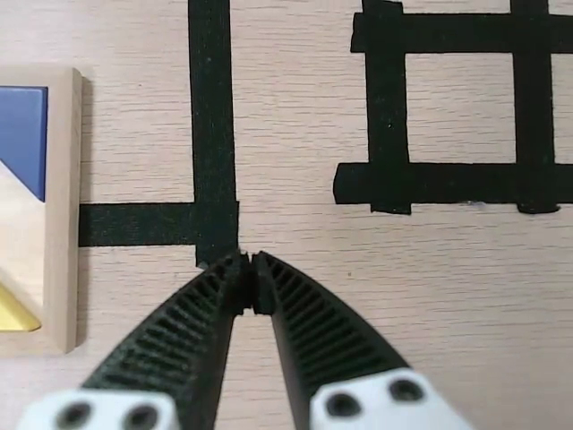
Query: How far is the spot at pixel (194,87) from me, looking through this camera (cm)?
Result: 18.2 cm
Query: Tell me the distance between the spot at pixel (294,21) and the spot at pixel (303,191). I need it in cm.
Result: 7.7 cm
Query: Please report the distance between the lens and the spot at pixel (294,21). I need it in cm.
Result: 18.5 cm
